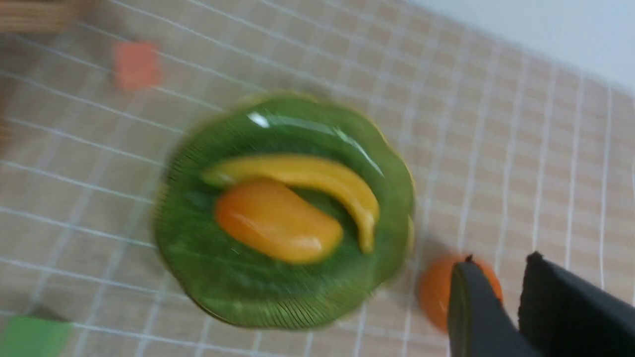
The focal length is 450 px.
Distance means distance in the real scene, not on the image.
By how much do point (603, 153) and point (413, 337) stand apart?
0.370 meters

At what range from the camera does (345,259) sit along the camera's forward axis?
44.0 centimetres

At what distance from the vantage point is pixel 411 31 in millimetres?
585

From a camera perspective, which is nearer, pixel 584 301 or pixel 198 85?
pixel 584 301

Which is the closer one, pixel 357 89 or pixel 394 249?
pixel 394 249

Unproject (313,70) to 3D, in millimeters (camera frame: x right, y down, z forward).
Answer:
(-16, -136, 527)

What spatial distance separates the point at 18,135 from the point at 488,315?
0.463m

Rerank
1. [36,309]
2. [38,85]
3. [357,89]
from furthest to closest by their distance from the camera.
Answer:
[357,89]
[38,85]
[36,309]

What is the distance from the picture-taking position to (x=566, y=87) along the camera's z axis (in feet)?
2.037

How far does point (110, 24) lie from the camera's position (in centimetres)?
47.9

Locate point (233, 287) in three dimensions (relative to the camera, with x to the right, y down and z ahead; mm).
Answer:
(-84, 91, 405)

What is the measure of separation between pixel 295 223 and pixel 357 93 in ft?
0.698

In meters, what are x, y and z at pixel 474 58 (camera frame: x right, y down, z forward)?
(0.195, -0.170, 0.597)

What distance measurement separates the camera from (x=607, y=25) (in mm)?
573

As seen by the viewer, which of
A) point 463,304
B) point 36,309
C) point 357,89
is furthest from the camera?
point 357,89

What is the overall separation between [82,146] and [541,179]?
1.692ft

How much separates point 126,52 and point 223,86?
0.099 m

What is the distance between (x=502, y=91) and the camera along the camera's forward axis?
0.591 metres

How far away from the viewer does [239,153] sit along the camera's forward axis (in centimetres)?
44.8

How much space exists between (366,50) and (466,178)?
0.199m

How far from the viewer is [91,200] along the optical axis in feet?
1.364

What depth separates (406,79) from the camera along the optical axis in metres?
0.560

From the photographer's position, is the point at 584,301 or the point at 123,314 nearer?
the point at 584,301
